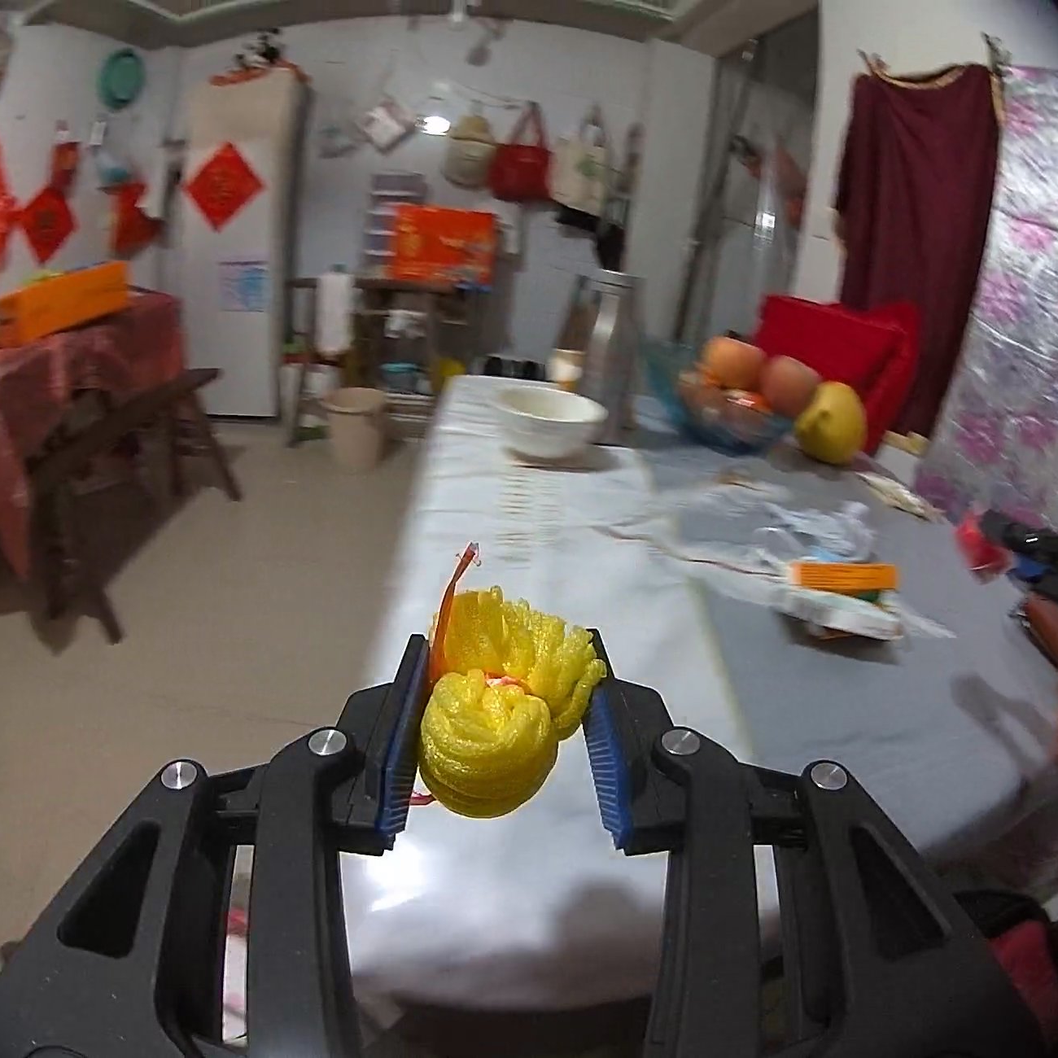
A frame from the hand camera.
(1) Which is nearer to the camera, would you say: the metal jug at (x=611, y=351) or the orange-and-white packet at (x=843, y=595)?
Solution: The orange-and-white packet.
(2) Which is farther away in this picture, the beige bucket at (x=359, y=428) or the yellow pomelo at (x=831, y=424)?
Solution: The beige bucket.
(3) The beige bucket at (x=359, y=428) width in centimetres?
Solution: Around 25.3 cm.
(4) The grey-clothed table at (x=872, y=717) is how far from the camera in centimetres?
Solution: Around 25.6 cm.
